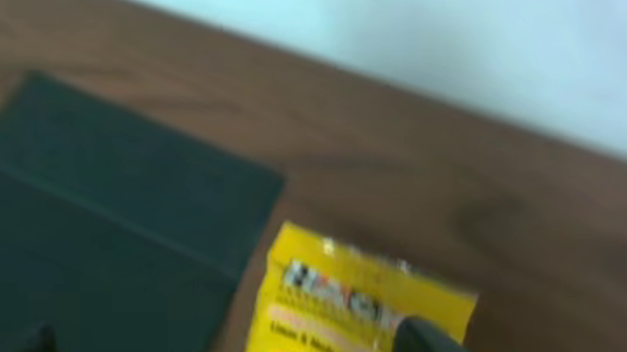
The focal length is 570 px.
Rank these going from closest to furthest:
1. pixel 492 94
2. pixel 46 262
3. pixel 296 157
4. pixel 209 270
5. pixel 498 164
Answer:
pixel 46 262 → pixel 209 270 → pixel 296 157 → pixel 498 164 → pixel 492 94

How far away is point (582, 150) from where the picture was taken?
429mm

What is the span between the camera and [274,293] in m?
0.314

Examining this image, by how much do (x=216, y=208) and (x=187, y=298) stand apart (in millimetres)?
65

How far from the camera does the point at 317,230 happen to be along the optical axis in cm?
36.1

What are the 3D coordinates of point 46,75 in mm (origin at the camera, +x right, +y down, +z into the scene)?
(-192, -72, 380)

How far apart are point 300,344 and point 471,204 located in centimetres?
15.9

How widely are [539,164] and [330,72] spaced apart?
157 millimetres

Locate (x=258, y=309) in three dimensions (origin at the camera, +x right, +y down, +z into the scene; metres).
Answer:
(-0.031, 0.073, 0.310)

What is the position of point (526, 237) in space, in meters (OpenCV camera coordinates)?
(0.132, 0.039, 0.386)

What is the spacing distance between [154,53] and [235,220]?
149 mm

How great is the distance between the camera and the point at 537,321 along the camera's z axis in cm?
36.0

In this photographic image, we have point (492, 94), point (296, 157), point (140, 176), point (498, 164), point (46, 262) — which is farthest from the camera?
point (492, 94)

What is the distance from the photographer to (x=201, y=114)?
0.388 meters

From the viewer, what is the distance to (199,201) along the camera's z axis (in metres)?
0.354

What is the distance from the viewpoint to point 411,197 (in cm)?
38.6

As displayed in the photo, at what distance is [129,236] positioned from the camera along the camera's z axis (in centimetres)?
33.1

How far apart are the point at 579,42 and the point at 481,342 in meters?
0.207

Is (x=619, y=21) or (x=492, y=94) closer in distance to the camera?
(x=619, y=21)

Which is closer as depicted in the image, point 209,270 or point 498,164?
point 209,270

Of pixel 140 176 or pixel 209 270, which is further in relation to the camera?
pixel 140 176

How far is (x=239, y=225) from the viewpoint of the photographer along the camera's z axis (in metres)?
0.351

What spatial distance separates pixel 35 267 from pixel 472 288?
0.255 m
